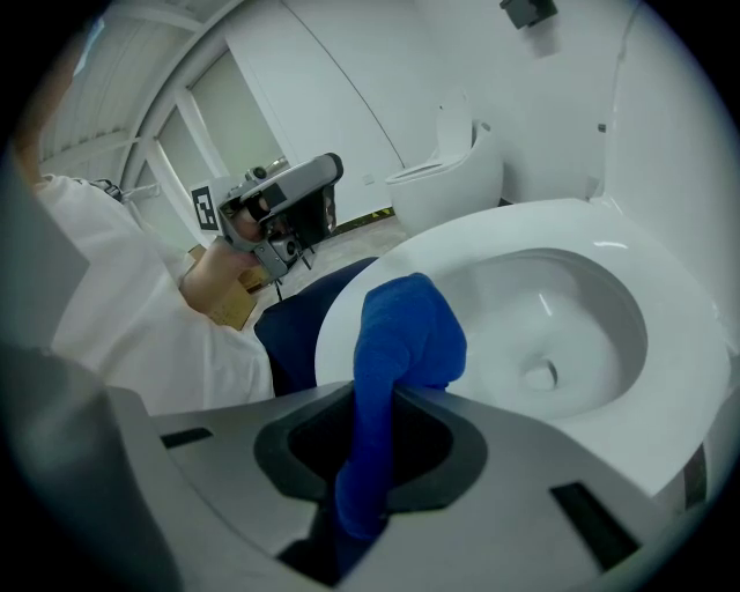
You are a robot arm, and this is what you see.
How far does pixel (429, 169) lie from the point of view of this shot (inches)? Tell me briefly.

Pixel (429, 169) is at a depth of 28.2 inches.

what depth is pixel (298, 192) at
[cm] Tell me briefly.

The distance from the camera to pixel (298, 192) is 13.8 centimeters.

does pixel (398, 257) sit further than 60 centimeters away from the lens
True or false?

False.

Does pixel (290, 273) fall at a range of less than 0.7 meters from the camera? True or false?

False.

